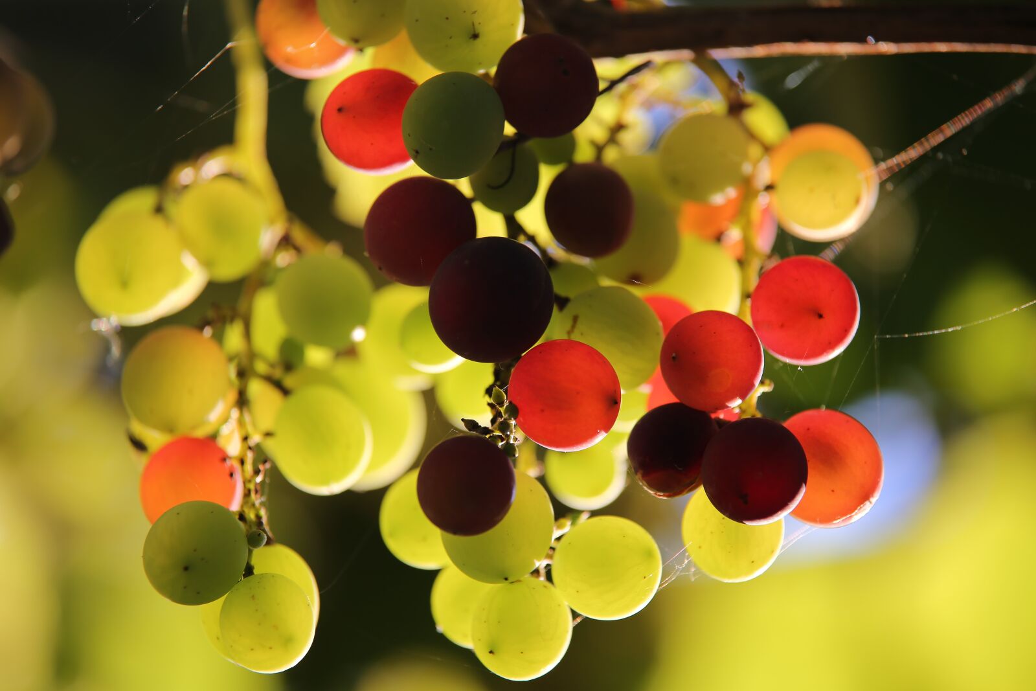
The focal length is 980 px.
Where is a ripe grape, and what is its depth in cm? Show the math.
Location: (484, 296)
Edges: (448, 346), (533, 252)
Size in pixels = √((533 - 448)² + (346 - 252)²) = 127 px
True size ≈ 1.5 cm
Distance from the camera = focal length × true size / size in pixels = 980 × 1.5 / 127 = 11.6 cm
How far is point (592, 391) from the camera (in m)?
0.12
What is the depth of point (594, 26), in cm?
15.1
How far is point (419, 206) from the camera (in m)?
0.13
